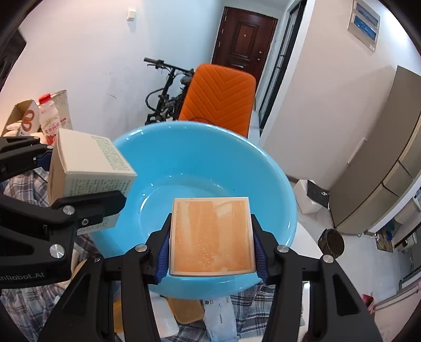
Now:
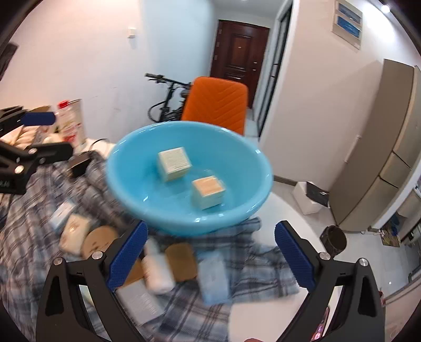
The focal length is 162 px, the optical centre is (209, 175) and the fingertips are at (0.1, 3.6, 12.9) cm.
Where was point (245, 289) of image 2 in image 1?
[252, 324]
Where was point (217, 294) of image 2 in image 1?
[225, 335]
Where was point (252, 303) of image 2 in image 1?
[258, 336]
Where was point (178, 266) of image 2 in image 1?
[181, 310]
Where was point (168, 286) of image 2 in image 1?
[173, 335]
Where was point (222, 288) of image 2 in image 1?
[231, 329]
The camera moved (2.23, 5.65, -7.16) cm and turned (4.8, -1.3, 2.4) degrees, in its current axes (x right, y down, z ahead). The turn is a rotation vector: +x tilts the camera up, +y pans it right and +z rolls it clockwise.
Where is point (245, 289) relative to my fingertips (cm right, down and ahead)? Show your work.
Match in image 1: (252, 324)
Lens distortion: too large to triangulate
Estimated depth ~ 21.5 cm
Right of the camera ~ 5.9 cm
Down from the camera ~ 18.7 cm
From the fingertips = (right, down, depth) - fingertips = (5.9, 18.7, 21.5) - (0.1, 3.6, 12.9) = (5.8, 15.1, 8.6) cm
Between the fingers? no
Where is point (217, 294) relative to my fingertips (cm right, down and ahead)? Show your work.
Match in image 1: (225, 335)
Lens distortion: too large to triangulate
Estimated depth ~ 19.1 cm
Right of the camera ~ 1.2 cm
Down from the camera ~ 17.4 cm
From the fingertips = (right, down, depth) - fingertips = (1.2, 17.4, 19.1) - (0.1, 3.6, 12.9) = (1.1, 13.8, 6.2) cm
Between the fingers? no
